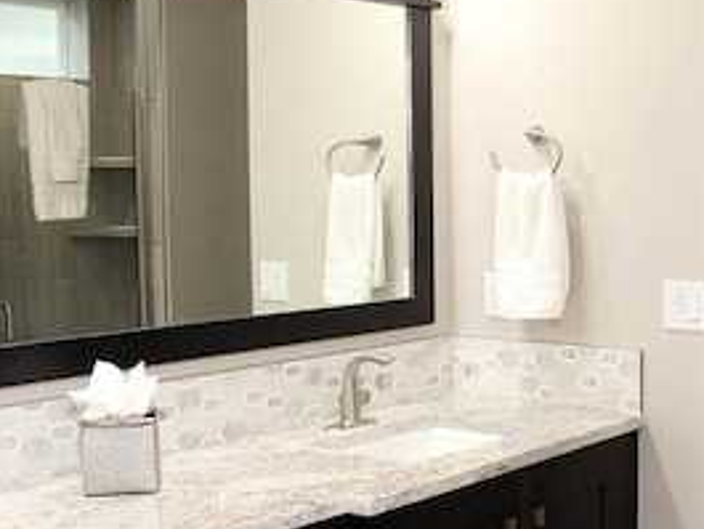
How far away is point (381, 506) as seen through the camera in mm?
2260

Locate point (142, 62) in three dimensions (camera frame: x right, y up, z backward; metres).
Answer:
(-0.43, 0.42, -2.60)

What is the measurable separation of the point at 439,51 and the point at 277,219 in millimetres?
712

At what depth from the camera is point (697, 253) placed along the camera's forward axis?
9.27 ft

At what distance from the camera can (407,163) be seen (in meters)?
3.20

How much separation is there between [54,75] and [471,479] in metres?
1.15

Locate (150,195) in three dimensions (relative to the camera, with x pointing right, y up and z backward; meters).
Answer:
(-0.42, 0.14, -2.63)

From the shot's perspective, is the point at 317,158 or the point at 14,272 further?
the point at 317,158

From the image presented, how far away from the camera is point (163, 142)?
8.73 ft

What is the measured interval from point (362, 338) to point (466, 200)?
0.50m

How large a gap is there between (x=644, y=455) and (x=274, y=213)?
1087 mm

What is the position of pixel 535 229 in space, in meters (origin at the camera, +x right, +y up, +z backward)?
(0.46, 0.09, -3.01)

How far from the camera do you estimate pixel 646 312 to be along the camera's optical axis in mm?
2937

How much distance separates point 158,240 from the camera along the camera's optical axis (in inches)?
104

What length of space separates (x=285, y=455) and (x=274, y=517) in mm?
480

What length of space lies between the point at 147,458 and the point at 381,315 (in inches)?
38.4

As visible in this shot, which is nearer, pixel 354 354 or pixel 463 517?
pixel 463 517

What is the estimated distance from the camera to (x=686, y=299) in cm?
285

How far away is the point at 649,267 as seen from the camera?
2.92 m

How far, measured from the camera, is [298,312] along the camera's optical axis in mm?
2925

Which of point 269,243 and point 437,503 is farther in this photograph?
point 269,243
